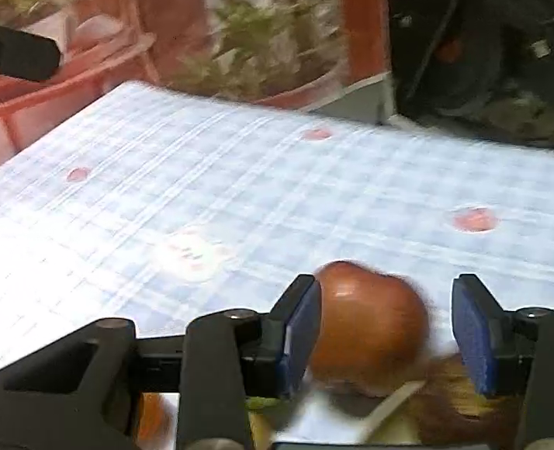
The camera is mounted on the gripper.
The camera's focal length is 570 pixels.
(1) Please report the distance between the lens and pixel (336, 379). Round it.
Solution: Pixel (336, 379) sits about 25cm away.
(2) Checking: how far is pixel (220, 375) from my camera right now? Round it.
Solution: Somewhere near 8cm.
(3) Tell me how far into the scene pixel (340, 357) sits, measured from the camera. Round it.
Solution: Maybe 25cm.
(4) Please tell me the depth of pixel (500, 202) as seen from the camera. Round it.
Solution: 37cm from the camera.
